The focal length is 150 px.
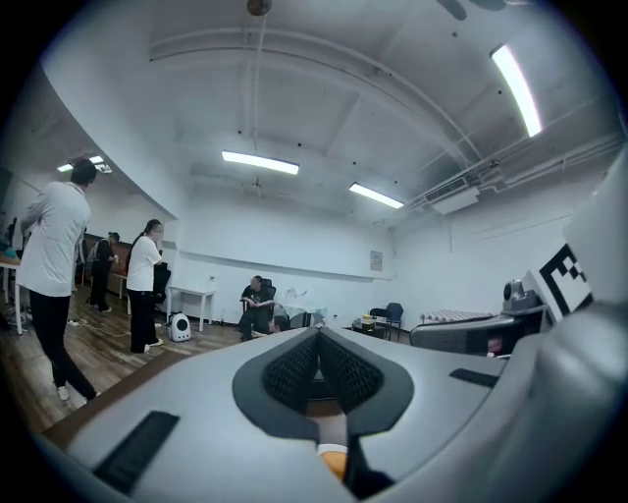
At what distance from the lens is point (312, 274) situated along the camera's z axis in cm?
366.1

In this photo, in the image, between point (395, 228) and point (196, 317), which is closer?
point (196, 317)

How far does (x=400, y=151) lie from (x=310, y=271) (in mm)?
3232

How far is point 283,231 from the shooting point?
140.41 inches

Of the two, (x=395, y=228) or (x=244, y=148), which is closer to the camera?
(x=244, y=148)

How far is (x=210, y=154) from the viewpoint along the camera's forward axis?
2440 millimetres

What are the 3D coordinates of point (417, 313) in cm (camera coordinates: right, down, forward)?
(261.0, 159.2, 327.2)

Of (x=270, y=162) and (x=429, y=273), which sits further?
(x=429, y=273)

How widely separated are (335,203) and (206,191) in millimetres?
3389

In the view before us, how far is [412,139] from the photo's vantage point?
1897 mm

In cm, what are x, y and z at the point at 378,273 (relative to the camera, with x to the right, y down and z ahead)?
(181.6, 62.1, 419.3)

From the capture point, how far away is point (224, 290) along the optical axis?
2.97 m

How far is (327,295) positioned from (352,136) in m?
3.46

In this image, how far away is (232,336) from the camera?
2.37 m

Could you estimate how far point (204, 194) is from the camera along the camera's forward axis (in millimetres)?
3083

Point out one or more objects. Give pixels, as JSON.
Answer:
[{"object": "bun", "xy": [334, 460]}]

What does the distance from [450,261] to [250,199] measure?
16.539 ft

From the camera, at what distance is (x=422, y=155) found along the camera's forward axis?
7.072ft
